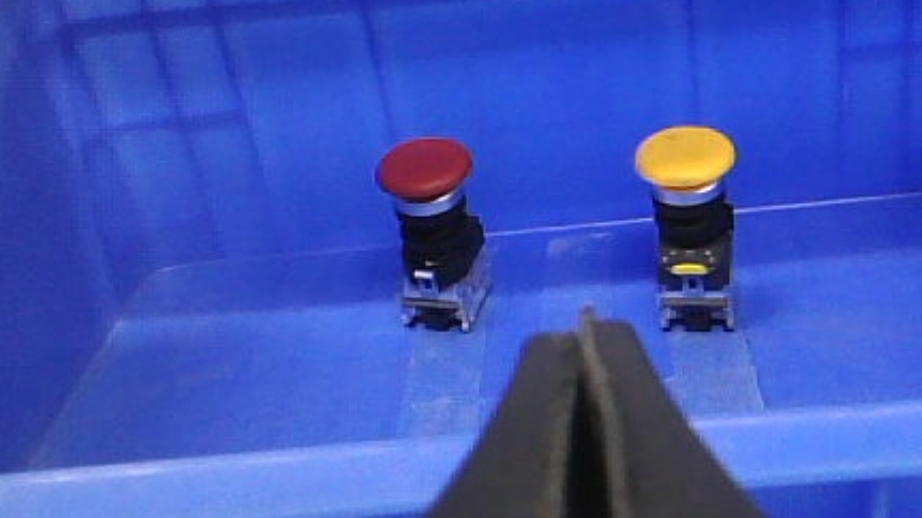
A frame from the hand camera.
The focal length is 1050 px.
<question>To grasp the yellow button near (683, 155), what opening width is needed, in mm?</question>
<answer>37 mm</answer>
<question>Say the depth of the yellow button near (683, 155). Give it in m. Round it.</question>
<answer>0.40 m</answer>
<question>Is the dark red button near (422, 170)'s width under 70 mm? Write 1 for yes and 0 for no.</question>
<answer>1</answer>
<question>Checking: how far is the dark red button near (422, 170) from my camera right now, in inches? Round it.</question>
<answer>17 in</answer>
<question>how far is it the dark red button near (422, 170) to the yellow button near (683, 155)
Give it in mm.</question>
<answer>104 mm</answer>
